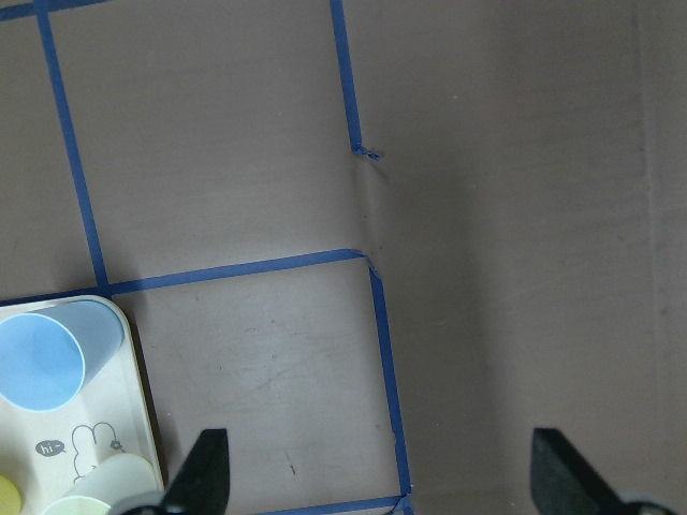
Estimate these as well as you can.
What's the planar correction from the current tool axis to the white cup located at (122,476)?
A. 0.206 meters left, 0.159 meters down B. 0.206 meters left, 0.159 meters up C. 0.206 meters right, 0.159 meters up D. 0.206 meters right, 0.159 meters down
A.

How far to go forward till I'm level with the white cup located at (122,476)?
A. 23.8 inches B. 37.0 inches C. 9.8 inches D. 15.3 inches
C.

